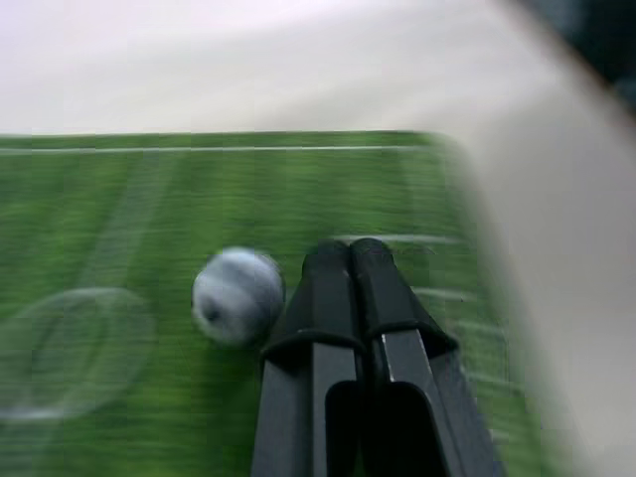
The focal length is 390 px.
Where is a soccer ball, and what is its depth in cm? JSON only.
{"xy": [238, 295], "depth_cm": 9.3}
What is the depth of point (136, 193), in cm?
14.2
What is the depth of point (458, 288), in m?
0.110
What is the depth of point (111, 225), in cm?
13.4
